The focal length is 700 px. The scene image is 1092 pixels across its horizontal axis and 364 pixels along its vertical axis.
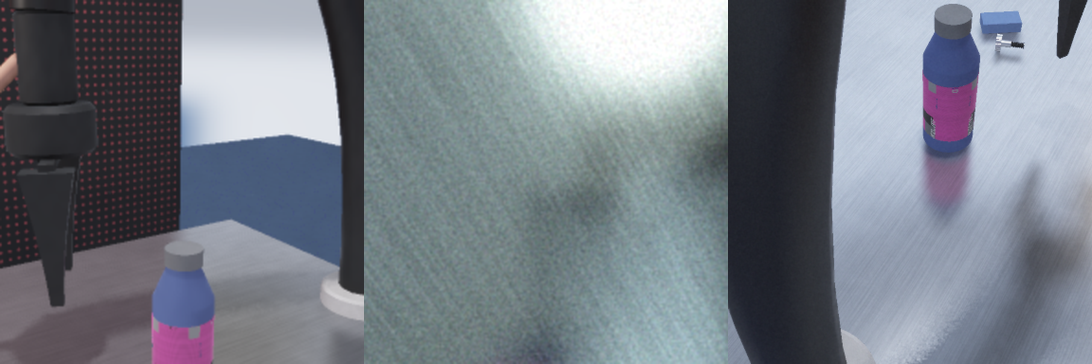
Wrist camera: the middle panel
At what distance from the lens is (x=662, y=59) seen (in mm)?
149

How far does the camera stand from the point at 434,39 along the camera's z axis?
0.157m

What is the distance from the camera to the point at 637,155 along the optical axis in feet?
0.515

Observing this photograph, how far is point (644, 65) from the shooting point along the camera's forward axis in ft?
0.492

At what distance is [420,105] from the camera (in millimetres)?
163

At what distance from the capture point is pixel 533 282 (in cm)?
17.3

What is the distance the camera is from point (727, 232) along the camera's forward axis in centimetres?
15.9
